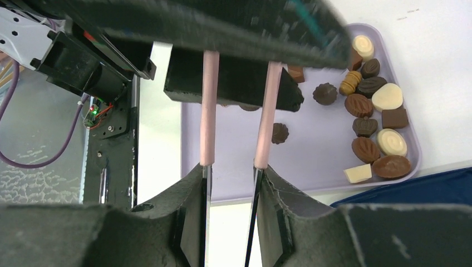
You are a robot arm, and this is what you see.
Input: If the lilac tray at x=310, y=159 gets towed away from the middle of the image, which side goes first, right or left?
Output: right
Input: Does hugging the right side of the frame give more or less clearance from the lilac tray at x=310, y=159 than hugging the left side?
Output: less
